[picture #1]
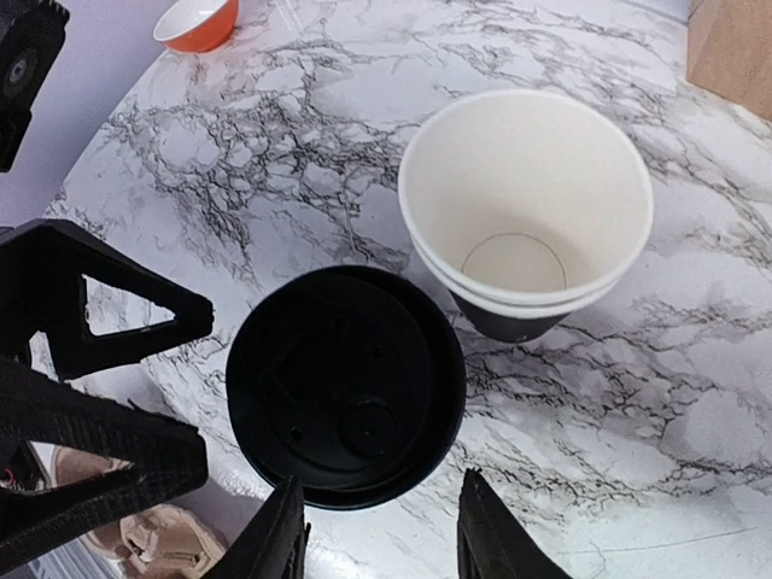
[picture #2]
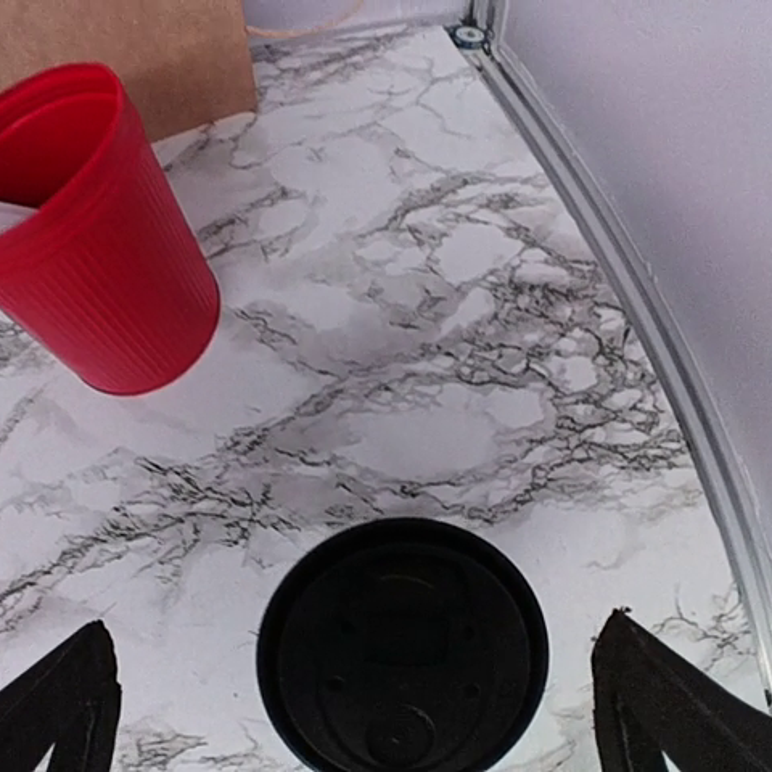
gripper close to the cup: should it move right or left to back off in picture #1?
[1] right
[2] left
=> [2]
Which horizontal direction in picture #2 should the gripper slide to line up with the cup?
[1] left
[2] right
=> [1]
